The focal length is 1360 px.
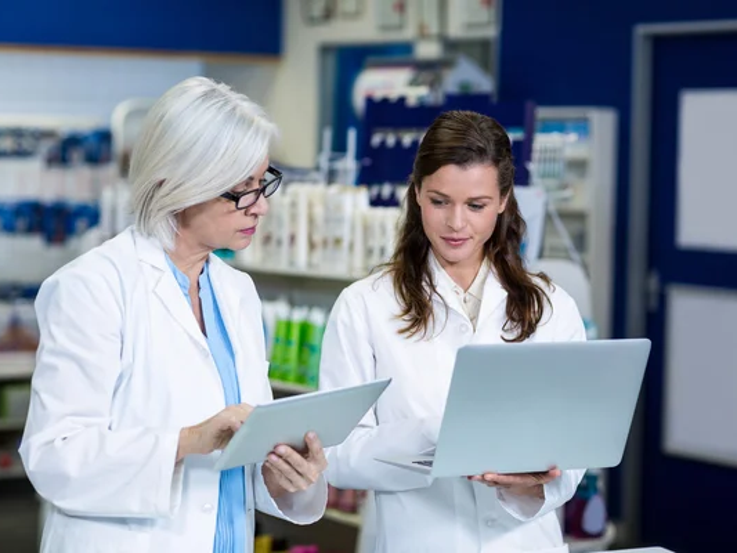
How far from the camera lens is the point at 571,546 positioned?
4669 millimetres

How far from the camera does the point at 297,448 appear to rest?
7.85ft

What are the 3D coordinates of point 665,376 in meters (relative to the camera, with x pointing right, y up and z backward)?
(1.41, -0.48, -6.45)

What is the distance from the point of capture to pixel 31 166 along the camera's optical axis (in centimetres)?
807

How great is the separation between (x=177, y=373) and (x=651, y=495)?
15.3ft

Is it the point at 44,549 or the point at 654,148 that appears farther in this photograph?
the point at 654,148

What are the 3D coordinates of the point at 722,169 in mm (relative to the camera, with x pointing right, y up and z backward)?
(1618, 490, -6197)

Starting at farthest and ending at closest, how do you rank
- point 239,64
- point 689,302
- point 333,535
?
point 239,64 → point 689,302 → point 333,535

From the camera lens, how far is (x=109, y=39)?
827 centimetres

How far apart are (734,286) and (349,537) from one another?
87.6 inches

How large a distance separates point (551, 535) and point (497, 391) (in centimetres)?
53

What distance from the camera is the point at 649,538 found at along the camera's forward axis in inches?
262

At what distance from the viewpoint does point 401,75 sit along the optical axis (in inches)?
293

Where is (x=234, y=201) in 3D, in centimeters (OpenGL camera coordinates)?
(-24, 13, -242)

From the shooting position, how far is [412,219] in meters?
2.81

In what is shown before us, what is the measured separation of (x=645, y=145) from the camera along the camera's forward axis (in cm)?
655

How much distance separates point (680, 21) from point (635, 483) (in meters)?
2.24

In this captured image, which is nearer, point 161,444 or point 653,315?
point 161,444

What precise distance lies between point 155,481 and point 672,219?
457 cm

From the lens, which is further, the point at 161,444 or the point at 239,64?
the point at 239,64

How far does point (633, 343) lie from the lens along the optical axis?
2442 mm

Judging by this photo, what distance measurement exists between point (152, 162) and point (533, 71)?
5.04 metres

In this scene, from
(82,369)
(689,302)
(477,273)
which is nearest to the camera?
(82,369)
